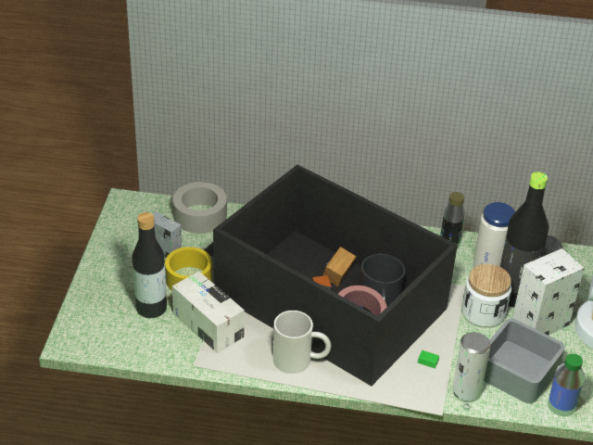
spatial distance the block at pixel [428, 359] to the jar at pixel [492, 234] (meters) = 0.29
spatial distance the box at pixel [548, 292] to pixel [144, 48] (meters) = 1.05
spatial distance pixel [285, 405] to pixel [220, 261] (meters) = 1.07
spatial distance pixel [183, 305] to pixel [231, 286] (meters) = 0.10
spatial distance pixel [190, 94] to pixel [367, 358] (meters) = 0.86
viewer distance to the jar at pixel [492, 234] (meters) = 2.32
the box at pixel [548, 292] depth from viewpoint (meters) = 2.19
